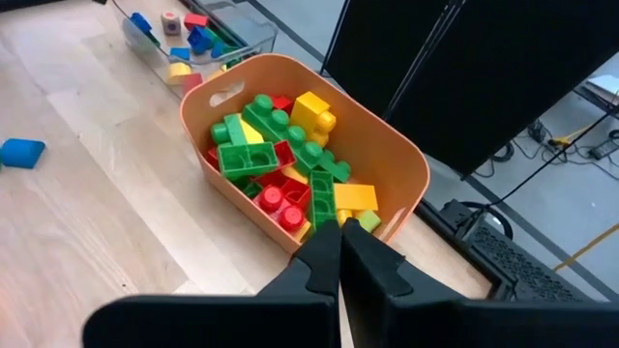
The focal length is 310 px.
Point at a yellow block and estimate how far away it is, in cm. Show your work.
Position in the image: (355, 196)
Opposite edges: (355, 184), (355, 210)
Size in pixels = 210 - 184 = 26 px
True size: about 3.7 cm
Distance from the camera = focal length * true size / size in pixels = 310 * 3.7 / 26 = 44.1 cm
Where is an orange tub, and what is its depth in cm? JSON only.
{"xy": [385, 159], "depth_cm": 41.7}
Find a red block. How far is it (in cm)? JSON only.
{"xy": [194, 19], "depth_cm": 55.0}
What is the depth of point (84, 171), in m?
0.401
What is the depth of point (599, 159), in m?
2.091
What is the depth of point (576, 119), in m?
2.259
